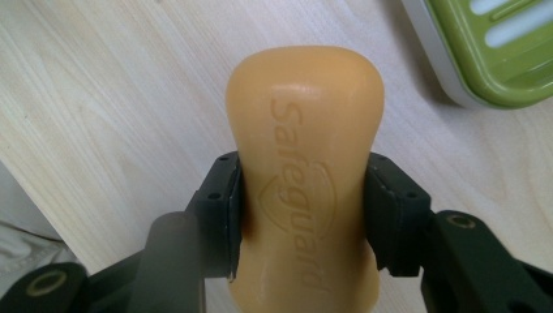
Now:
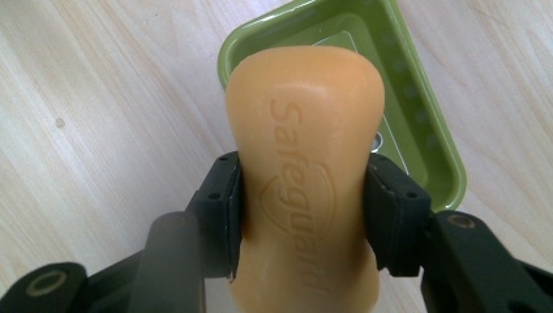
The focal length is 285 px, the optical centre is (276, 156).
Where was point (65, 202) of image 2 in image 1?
[170, 90]
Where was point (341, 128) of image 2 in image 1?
moved
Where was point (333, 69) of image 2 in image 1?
moved
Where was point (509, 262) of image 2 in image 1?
on the gripper
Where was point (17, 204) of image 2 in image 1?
[120, 96]
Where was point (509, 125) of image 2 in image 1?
out of view
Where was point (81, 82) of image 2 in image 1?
out of view
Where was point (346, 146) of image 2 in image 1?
moved
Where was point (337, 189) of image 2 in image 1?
moved
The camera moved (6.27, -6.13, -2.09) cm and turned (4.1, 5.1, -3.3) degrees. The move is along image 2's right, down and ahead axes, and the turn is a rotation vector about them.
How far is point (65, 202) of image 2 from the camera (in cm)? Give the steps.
Match in image 1: (170, 90)
Lens distortion: small
Without the rotation = (170, 90) rotated by (-4.1, -5.1, 3.3) degrees = (145, 102)
Disparity in y = 102 − 202 = -100 px
Pixels from centre = 102 − 156 = -54 px
Depth = (focal length × move down − pixels from centre × move ahead) / disparity = (285 × (-6.13) − (-54) × (-2.09)) / (-100) = (-1747.05 − 112.86) / (-100) = -1859.91 / (-100) = 18.6 cm
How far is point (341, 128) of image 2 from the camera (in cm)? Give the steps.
Match in image 1: it moved, so can't triangulate
Estimated depth ≈ 6.6 cm
